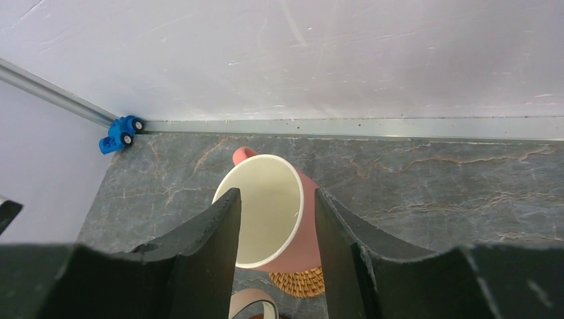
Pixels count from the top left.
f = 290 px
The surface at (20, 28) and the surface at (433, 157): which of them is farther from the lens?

The surface at (20, 28), I'd say.

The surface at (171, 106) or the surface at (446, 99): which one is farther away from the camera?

I think the surface at (171, 106).

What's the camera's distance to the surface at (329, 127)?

349 millimetres or so.

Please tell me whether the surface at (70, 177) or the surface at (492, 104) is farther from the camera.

My answer is the surface at (70, 177).

